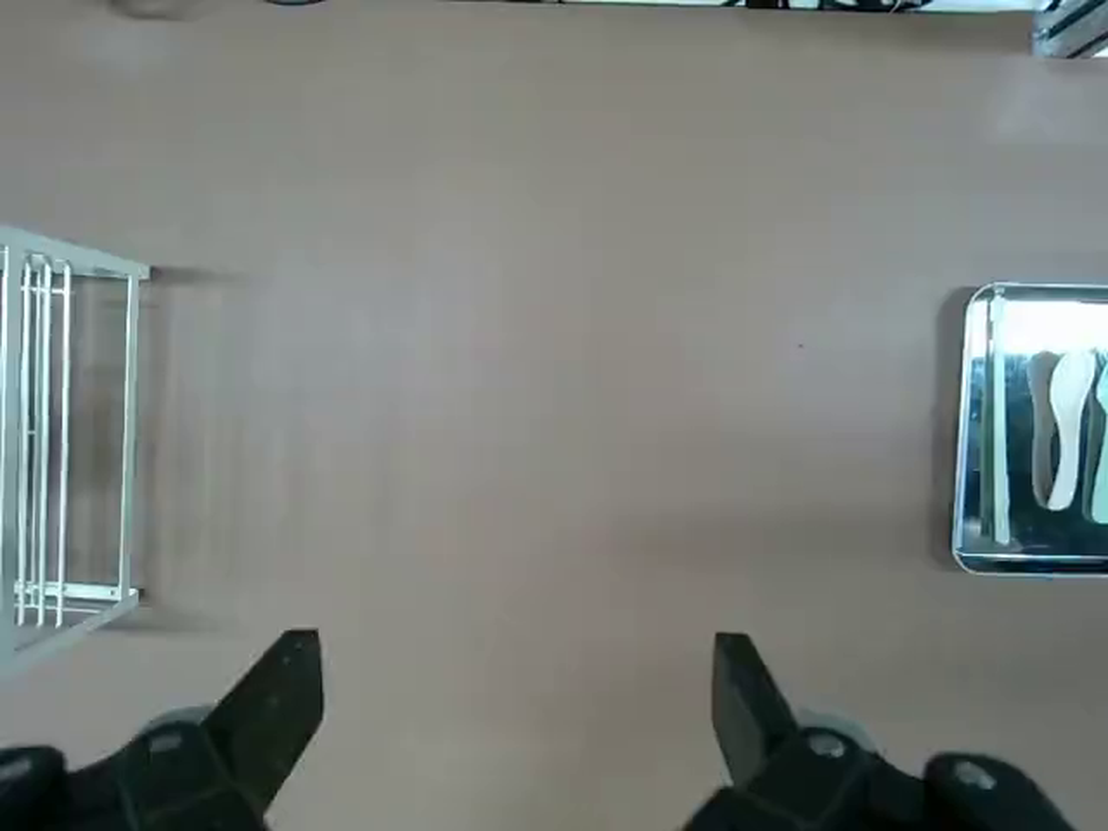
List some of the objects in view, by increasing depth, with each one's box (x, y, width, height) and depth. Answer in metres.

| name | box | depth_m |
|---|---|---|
| white plastic knife | [989, 294, 22, 251] | 0.611 |
| white dish rack | [0, 227, 151, 448] | 0.614 |
| silver metal tray | [952, 284, 156, 293] | 0.616 |

